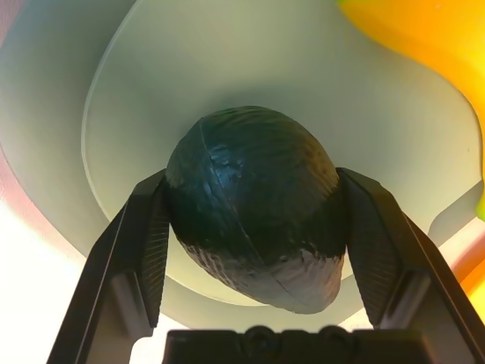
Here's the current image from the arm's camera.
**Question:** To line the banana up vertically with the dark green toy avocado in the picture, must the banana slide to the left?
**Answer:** Yes

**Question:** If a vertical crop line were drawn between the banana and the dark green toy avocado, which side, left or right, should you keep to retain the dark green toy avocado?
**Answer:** Left

